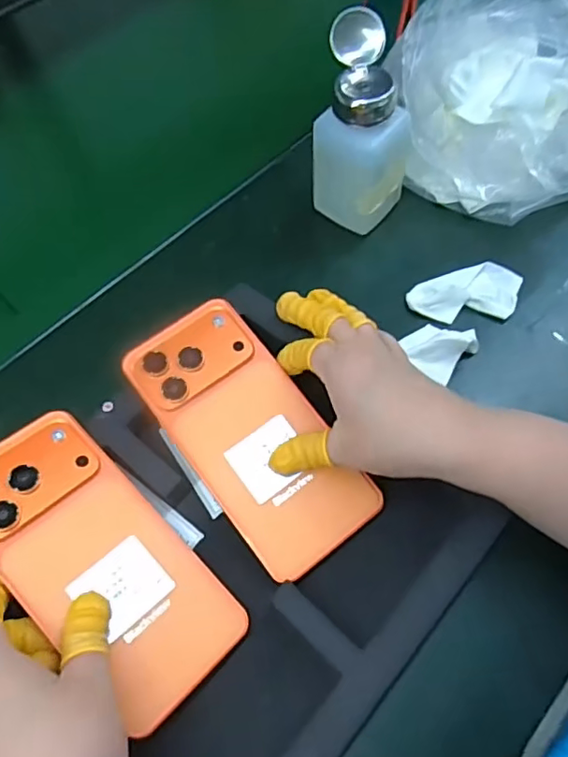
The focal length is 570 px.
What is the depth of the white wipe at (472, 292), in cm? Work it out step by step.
Edge pixels: (405, 298), (520, 289)
Physical span across the view ≈ 8.0 cm
Span in pixels = √((520 - 405)² + (298 - 289)²) = 115 px
Depth = focal length × physical span / span in pixels = 570 × 8.0 / 115 = 39.7 cm
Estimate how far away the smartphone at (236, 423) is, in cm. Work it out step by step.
Edge pixels: (169, 325), (336, 549)
Physical span across the view ≈ 16.1 cm
Span in pixels = √((336 - 169)² + (549 - 325)²) = 279 px
Depth = focal length × physical span / span in pixels = 570 × 16.1 / 279 = 32.9 cm
